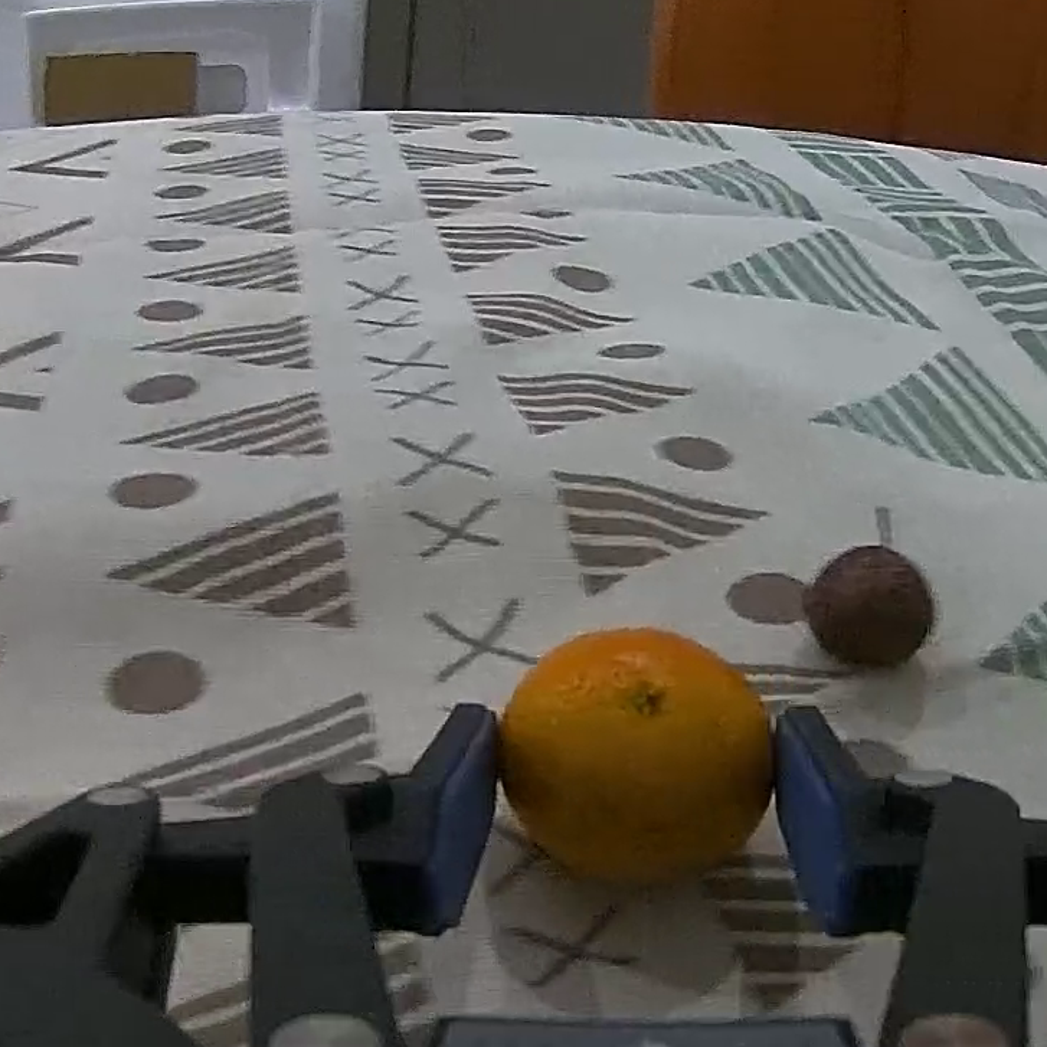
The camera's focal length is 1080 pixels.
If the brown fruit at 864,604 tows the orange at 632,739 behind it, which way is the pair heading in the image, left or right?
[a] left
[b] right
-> [b] right
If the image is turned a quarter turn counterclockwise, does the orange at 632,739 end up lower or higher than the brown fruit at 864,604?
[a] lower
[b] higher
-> [a] lower
